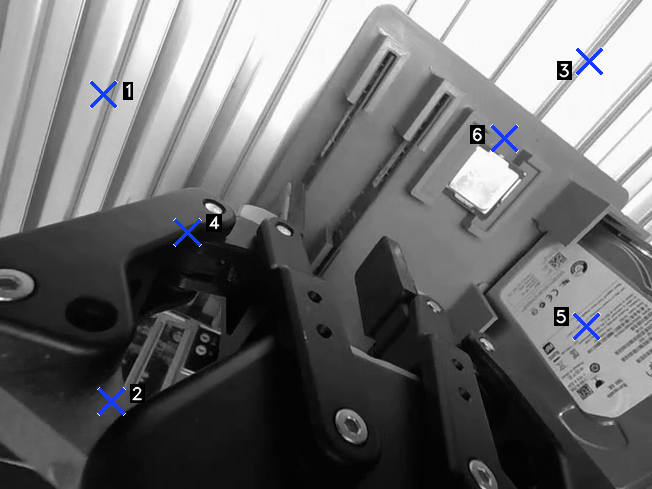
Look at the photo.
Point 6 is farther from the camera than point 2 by 177 millimetres.
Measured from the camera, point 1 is 225 millimetres away.
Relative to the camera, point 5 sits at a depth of 214 millimetres.
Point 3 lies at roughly 226 millimetres from the camera.
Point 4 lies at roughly 92 millimetres from the camera.
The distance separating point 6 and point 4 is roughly 209 millimetres.
